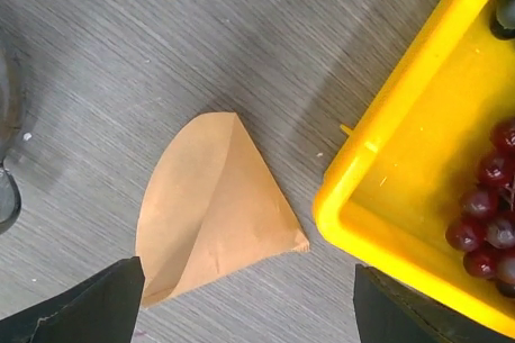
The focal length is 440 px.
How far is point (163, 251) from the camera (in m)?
0.28
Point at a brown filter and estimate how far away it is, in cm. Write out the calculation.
Position in the image: (218, 205)
Edge pixels: (175, 136), (225, 275)
Span in the image = sqrt((225 - 175)^2 + (275 - 136)^2) = 148 px
Actual span: about 9.5 cm
Distance from the camera = focal length * actual span / span in the image = 440 * 9.5 / 148 = 28.2 cm
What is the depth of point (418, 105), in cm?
26.0
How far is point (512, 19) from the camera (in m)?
0.22
